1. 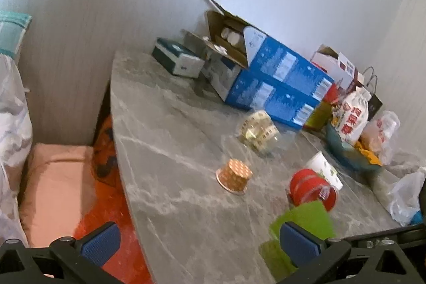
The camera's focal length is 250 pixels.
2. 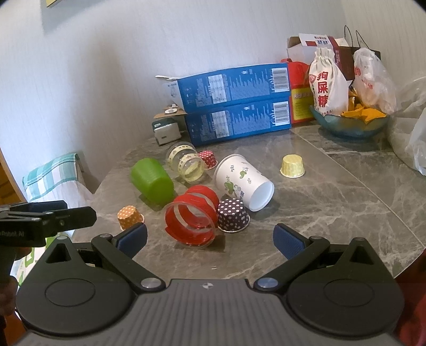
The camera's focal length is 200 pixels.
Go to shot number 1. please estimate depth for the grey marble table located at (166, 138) Around 15.1 inches
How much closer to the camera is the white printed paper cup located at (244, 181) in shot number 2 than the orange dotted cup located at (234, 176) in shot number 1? 2.0 inches
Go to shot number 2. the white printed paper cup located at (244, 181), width Around 2.2 inches
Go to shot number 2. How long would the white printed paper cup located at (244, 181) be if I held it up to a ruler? Around 4.0 inches
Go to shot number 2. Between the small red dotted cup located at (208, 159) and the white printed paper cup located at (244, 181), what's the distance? Around 6.9 inches
